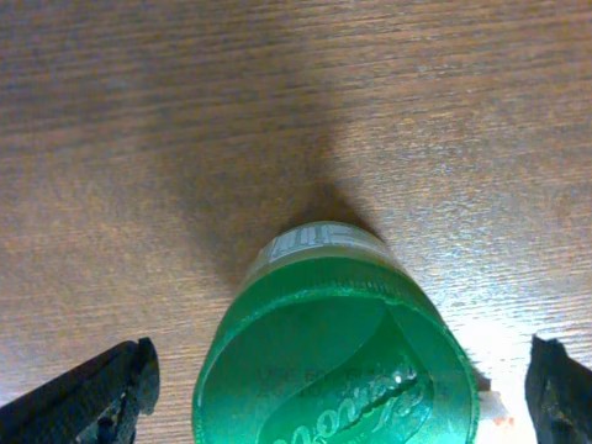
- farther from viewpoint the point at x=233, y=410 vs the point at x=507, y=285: the point at x=507, y=285
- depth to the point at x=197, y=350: 18.0 centimetres
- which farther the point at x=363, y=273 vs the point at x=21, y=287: the point at x=21, y=287
